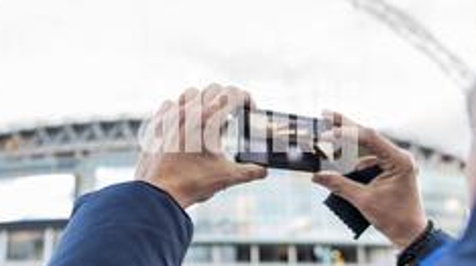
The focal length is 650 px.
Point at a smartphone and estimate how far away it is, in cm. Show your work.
Pixel: (281, 141)
Edges: (236, 130), (330, 151)
Size in the image = sqrt((330 - 236)**2 + (151 - 130)**2) = 96 px
Actual size ~ 13.0 cm
Depth = focal length * actual size / size in the image = 650 * 13.0 / 96 = 88.0 cm
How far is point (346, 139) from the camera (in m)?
0.918
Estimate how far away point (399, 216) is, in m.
0.916
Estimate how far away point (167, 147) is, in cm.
69.7
